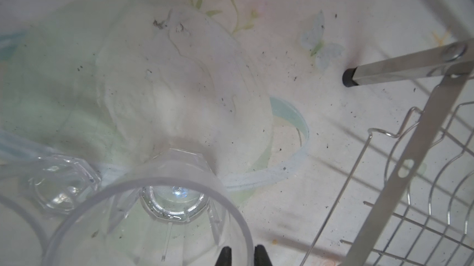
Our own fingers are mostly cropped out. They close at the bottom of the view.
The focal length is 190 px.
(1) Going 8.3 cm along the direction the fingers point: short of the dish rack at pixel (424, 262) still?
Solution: Yes
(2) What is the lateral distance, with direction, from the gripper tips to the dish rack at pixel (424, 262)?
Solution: Right 27.6 cm
